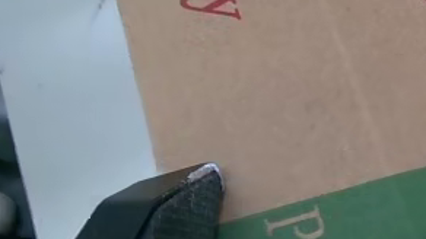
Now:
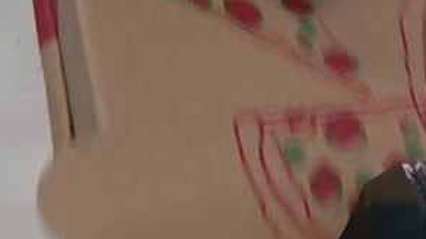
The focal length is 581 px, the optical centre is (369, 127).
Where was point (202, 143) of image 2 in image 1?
out of view
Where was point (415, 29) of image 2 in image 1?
out of view
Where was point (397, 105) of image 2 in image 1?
out of view
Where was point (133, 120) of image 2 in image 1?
out of view
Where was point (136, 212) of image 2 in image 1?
out of view
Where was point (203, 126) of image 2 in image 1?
out of view
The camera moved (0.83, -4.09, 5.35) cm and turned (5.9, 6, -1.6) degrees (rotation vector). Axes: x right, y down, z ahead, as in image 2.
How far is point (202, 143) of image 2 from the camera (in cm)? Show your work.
In image 1: out of view, so can't triangulate
Depth by eye ~ 9.9 cm
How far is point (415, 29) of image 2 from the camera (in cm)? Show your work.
In image 1: out of view, so can't triangulate
Depth by eye ~ 13.9 cm
